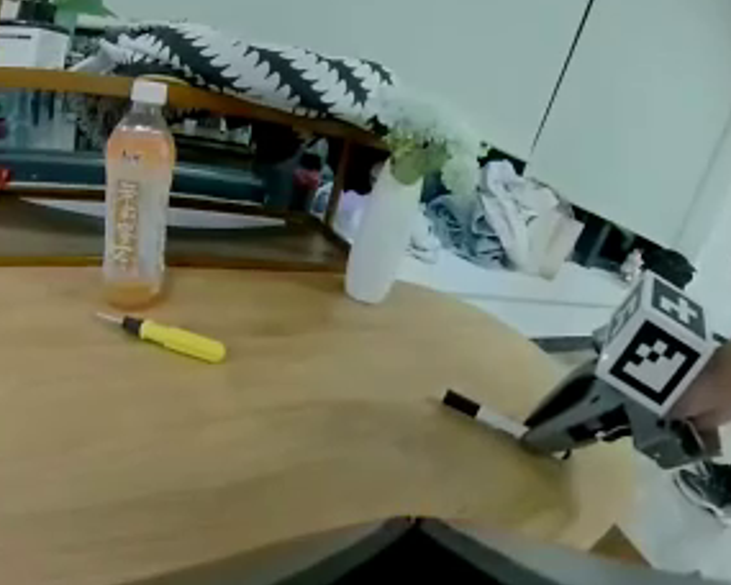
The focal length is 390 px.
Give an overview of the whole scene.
A light wooden table holds a bottle of orange drink, a yellow-handled screwdriver, and a white vase with pale flowers. At the right, a gripper with black-and-white square markers on it is at one end of a black-and-white pen. Behind the table are a cluttered wooden shelf, a black-and-white patterned fabric, a pile of cloth and pale cabinet doors.

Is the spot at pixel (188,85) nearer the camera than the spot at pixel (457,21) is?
Yep.

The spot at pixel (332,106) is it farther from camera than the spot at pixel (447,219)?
Nope.

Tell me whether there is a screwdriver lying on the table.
Yes, a screwdriver is lying on the table.

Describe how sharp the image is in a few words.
Somewhat blurry and low resolution.

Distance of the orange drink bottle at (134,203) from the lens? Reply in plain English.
I'd say 33.8 cm.

